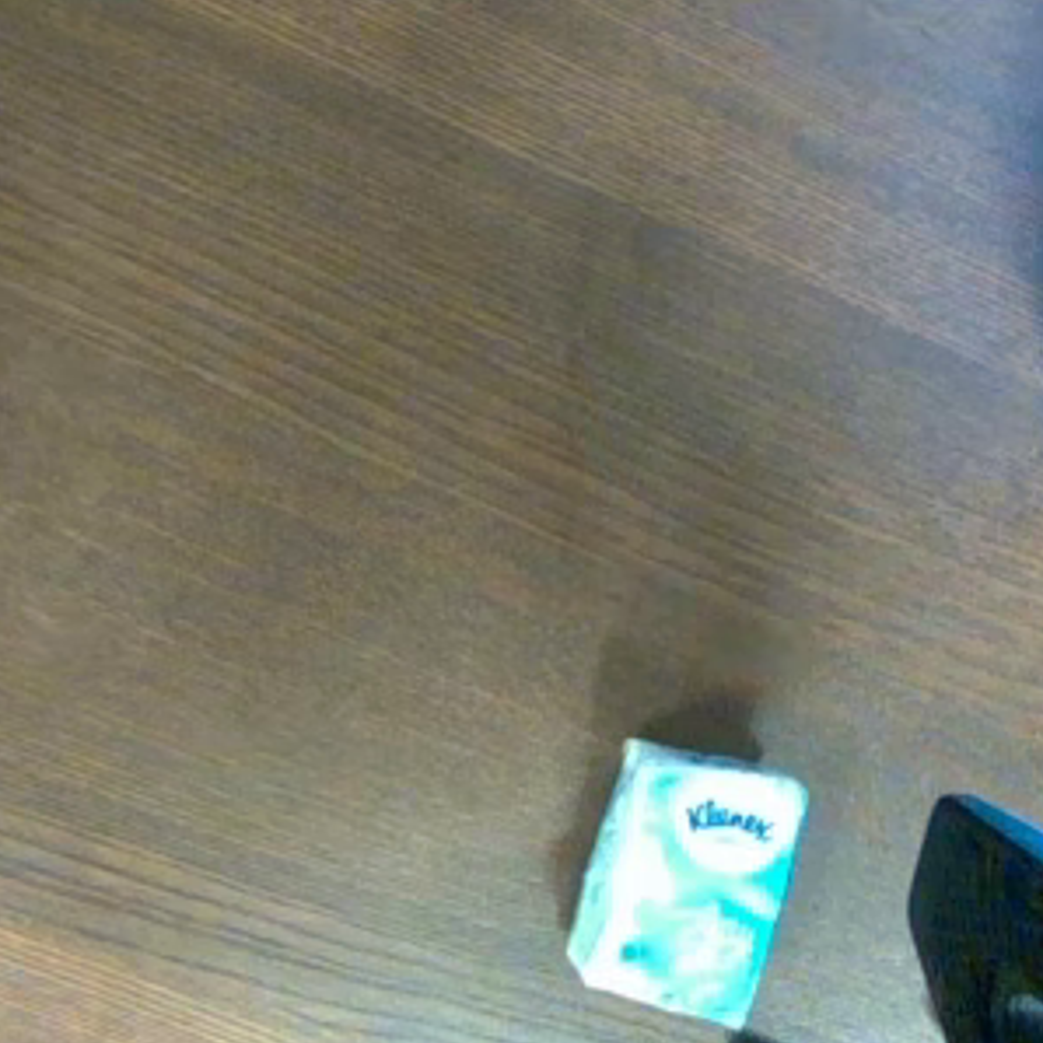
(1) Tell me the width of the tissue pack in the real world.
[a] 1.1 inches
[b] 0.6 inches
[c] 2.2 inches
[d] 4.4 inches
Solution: [c] 2.2 inches
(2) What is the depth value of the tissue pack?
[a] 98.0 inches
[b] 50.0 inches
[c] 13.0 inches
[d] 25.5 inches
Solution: [c] 13.0 inches
